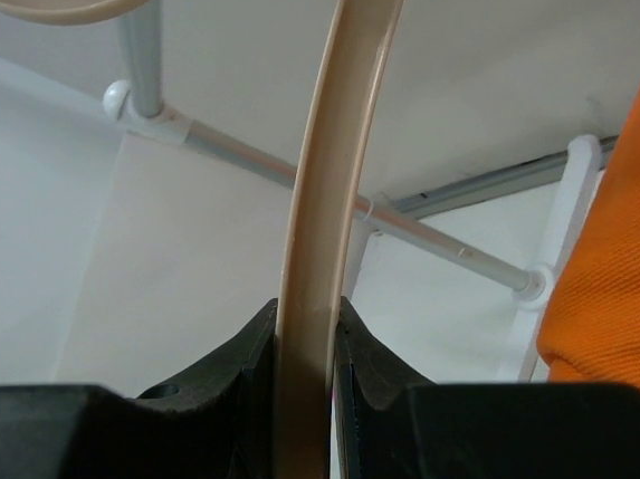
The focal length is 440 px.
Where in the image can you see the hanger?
[321,199]

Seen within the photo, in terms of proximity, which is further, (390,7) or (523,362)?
(523,362)

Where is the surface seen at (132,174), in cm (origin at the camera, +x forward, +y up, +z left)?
(88.8, 13.0, 37.6)

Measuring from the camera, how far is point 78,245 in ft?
2.799

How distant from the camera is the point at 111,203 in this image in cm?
87.5

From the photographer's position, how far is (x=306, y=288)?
4.10 inches

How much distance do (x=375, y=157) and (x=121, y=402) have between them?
765mm

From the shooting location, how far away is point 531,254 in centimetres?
54.5

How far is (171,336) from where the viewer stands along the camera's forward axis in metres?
0.908

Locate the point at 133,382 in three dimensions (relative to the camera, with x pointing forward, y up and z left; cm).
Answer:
(88.3, -28.8, 37.5)

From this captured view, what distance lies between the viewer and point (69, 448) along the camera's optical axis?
0.031m

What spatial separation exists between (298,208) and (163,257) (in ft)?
2.824

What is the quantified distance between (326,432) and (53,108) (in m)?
0.951

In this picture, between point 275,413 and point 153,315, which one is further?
point 153,315

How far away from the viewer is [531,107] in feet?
1.658

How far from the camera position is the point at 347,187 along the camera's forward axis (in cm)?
10.6

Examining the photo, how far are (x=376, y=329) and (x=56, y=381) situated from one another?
61.8 cm
